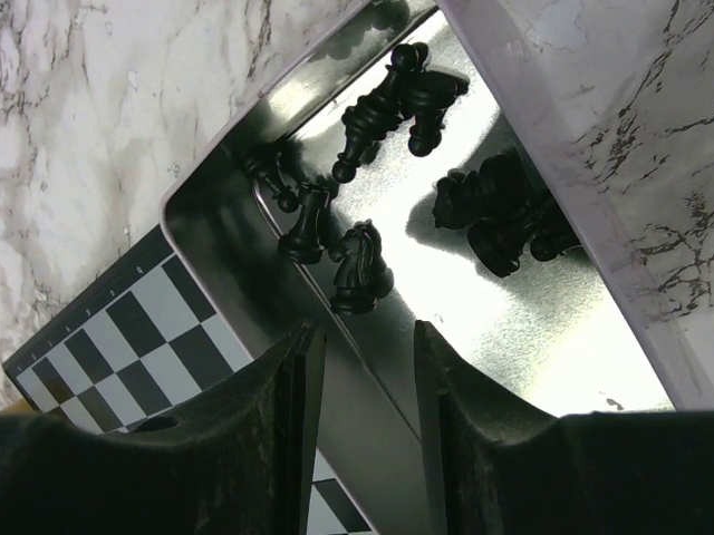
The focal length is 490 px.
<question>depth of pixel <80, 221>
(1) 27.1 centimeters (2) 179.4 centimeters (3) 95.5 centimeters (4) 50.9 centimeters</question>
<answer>(1) 27.1 centimeters</answer>
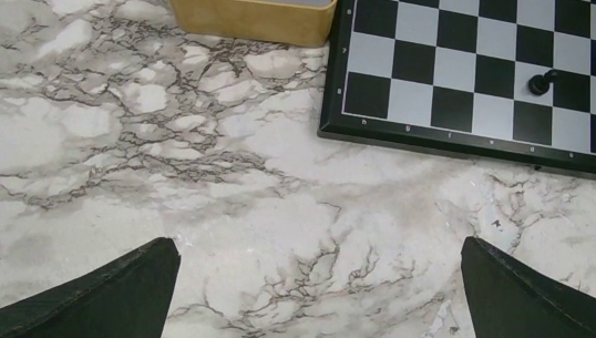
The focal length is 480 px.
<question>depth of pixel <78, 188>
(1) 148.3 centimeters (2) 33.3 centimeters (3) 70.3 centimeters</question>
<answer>(2) 33.3 centimeters</answer>
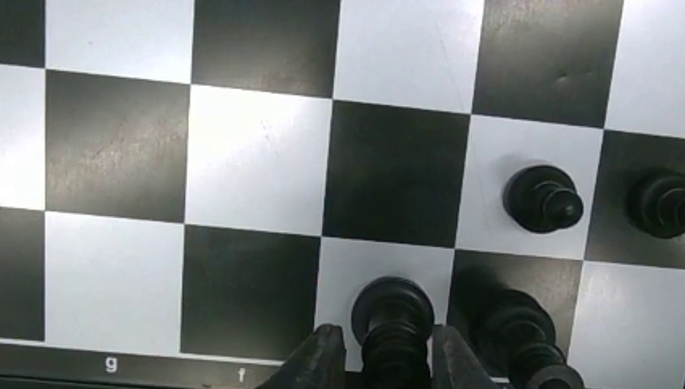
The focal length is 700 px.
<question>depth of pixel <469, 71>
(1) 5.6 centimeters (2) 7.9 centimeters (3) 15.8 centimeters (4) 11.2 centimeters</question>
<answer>(3) 15.8 centimeters</answer>
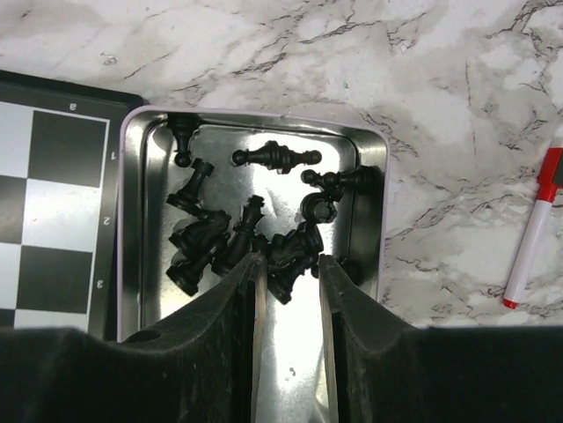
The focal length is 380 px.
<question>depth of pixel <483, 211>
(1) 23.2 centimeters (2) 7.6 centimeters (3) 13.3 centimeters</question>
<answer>(1) 23.2 centimeters</answer>
